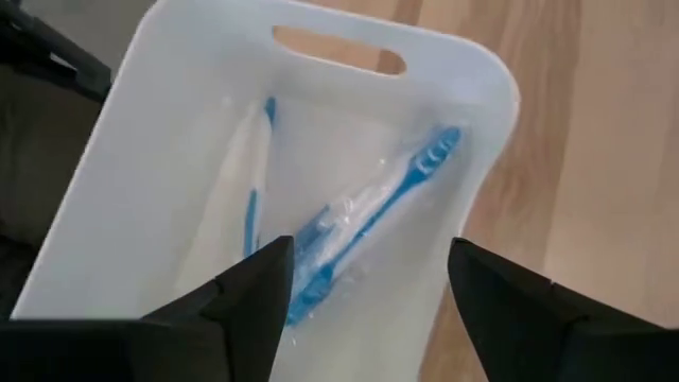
Camera distance of the spot at (643,200)? Answer in cm.

16.2 centimeters from the camera.

Camera distance of the spot at (649,79)? Answer in cm.

17.0 centimeters from the camera.

Camera distance of the spot at (452,15)? Answer in cm.

19.4 centimeters from the camera.

